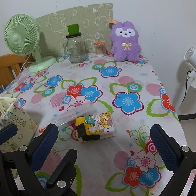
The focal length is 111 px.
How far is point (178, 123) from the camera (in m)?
0.21
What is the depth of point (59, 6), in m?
0.44
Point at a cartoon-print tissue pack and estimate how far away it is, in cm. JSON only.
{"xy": [96, 126], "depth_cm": 20.8}
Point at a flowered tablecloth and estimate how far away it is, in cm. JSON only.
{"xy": [104, 152], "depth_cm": 18.8}
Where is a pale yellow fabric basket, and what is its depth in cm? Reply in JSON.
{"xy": [18, 123], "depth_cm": 17.1}
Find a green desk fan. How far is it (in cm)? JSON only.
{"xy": [22, 36], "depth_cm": 33.8}
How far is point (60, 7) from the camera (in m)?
0.45
